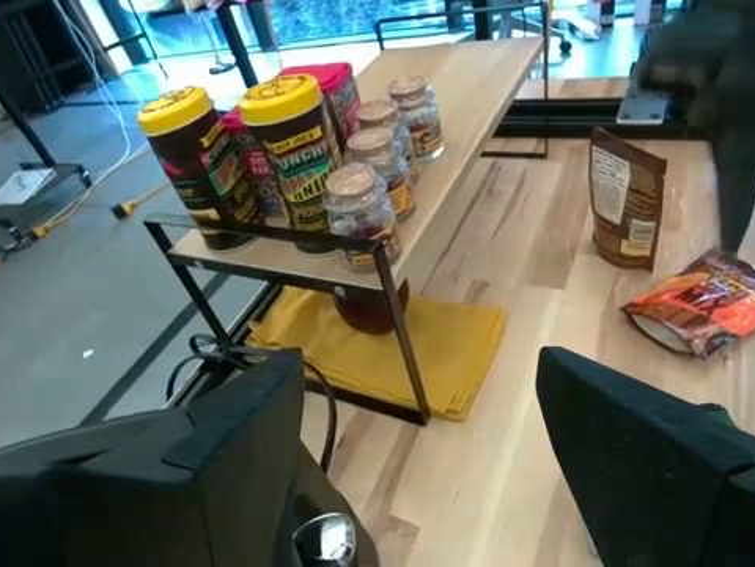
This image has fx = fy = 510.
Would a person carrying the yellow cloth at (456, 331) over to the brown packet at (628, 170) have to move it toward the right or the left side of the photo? right
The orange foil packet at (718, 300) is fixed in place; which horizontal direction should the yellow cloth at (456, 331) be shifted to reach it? right
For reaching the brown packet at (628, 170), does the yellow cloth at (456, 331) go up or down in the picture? up
